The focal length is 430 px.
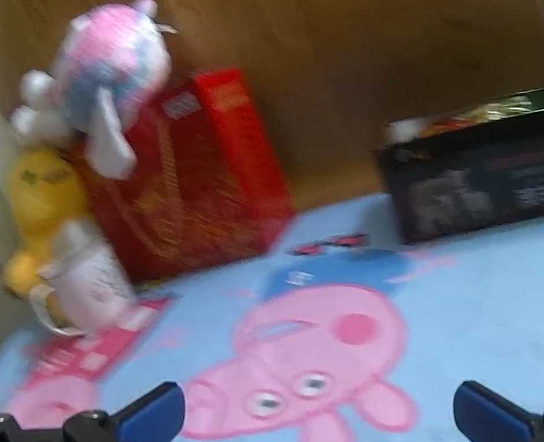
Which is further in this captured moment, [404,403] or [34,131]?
[34,131]

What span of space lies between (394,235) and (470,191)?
83 millimetres

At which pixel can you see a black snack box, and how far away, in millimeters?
(505, 175), 283 millimeters

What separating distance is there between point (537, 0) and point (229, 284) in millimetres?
467

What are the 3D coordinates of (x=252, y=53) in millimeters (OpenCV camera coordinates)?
(-27, -200, 487)

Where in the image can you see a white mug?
(95, 282)

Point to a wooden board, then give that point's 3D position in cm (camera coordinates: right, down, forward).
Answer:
[268,5], at (-1.0, -25.2, 45.7)

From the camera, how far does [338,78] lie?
476mm

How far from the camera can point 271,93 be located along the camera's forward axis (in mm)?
501

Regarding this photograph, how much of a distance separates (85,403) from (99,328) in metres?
0.128

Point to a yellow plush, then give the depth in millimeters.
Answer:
(40, 201), 459 millimeters

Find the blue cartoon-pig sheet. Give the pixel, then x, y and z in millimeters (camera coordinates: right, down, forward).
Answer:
(517, 328), at (130, 55, 197)

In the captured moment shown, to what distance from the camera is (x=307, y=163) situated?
525 mm

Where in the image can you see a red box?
(199, 178)

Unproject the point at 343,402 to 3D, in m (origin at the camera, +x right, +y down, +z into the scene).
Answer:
(0.036, 0.093, 0.205)

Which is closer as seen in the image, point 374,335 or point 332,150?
point 374,335

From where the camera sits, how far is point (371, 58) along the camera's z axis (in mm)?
457

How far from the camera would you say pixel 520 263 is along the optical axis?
0.247 m

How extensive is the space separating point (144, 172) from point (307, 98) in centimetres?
20.3

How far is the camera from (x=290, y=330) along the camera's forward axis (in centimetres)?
28.8

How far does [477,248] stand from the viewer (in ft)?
0.933

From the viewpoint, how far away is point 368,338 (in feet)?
0.807

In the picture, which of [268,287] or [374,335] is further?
[268,287]
